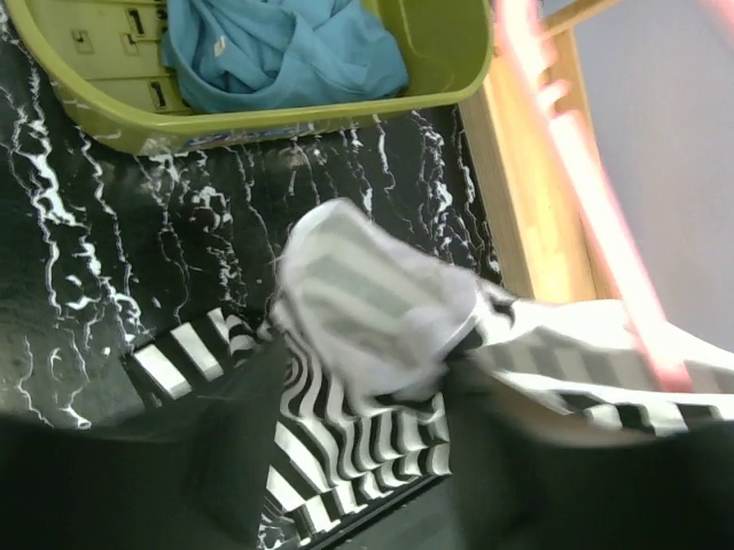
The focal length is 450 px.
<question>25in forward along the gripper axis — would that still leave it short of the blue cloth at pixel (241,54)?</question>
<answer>no</answer>
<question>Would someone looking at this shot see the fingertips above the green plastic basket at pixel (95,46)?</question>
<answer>no</answer>
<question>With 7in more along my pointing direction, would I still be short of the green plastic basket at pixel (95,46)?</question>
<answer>yes</answer>
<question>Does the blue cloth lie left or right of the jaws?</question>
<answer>left</answer>
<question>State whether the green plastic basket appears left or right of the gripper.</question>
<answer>left</answer>
